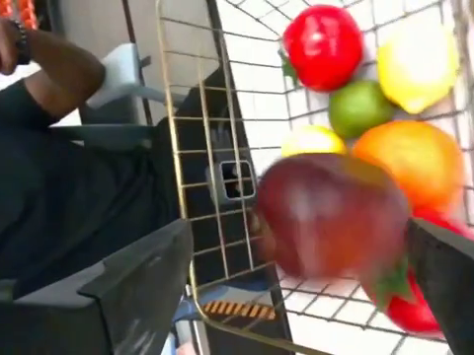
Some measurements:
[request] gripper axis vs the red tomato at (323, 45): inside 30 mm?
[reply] No.
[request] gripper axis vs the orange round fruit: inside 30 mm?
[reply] No.
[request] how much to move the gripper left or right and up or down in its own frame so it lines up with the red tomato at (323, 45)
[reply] 30 mm right, 65 mm up.
